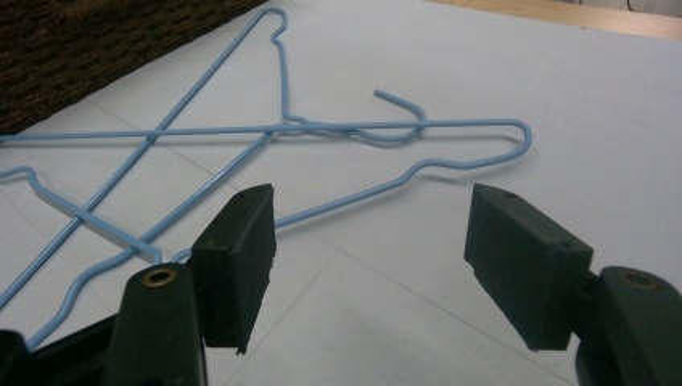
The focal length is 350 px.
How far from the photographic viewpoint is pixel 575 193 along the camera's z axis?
0.628ft

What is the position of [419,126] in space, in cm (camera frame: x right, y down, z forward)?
(5.3, -4.5, 23.7)

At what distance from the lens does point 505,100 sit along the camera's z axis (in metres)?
0.251

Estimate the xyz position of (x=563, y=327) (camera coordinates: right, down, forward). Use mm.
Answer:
(46, 28, 71)

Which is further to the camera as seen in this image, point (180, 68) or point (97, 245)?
point (180, 68)

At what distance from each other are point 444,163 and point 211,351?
16.1cm

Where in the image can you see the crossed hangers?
(338, 127)

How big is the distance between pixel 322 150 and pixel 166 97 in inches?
6.36

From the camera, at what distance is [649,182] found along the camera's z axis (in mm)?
192

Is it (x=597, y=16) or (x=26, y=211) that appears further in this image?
(x=597, y=16)

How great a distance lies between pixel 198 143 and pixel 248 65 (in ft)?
0.356

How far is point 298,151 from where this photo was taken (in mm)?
237

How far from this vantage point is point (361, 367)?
0.146m

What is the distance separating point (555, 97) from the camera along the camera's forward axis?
24.8cm

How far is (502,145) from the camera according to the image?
0.222m

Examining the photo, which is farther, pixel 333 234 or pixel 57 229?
pixel 57 229

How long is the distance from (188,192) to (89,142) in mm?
115

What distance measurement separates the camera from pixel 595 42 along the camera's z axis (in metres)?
0.288
